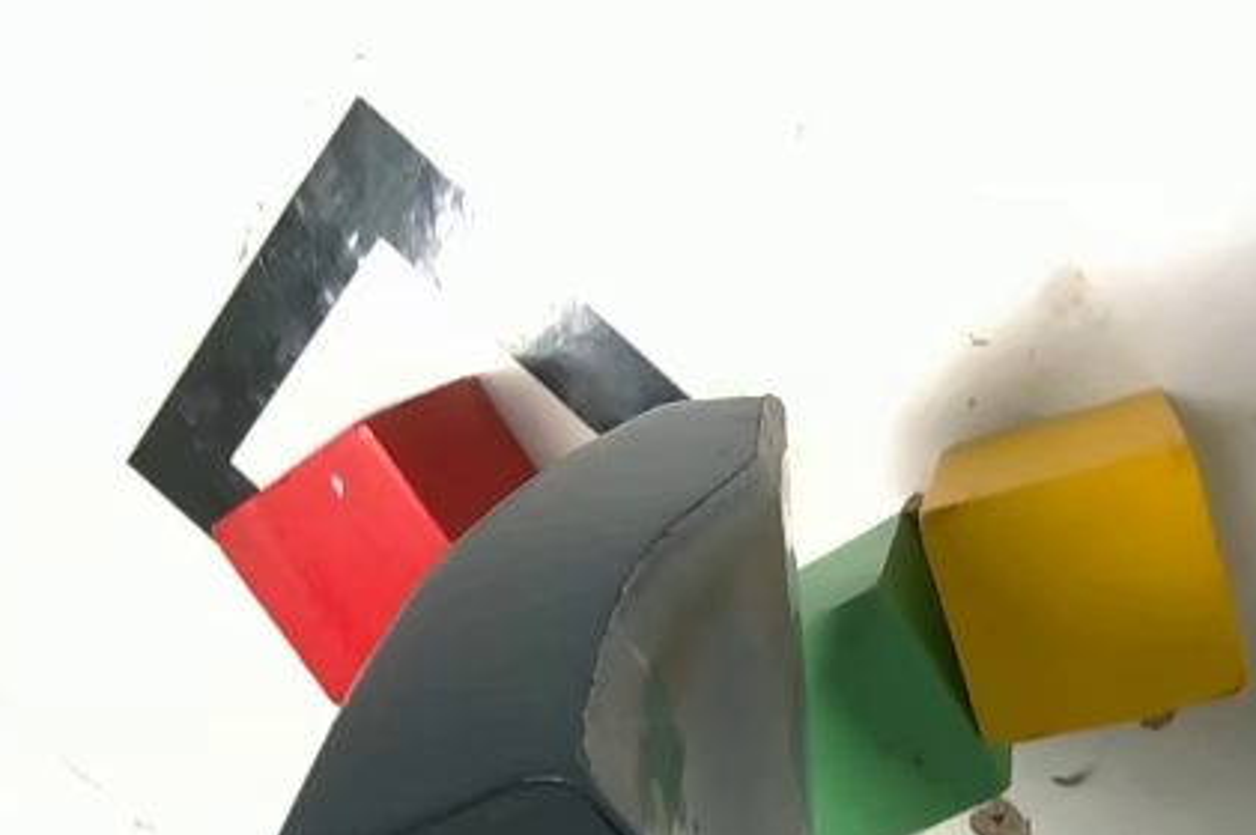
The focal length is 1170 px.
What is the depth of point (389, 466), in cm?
19.1
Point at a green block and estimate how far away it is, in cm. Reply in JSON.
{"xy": [896, 752], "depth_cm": 18.5}
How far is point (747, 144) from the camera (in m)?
0.20
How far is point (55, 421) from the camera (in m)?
0.25
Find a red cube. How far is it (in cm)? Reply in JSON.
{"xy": [341, 538], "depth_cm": 19.6}
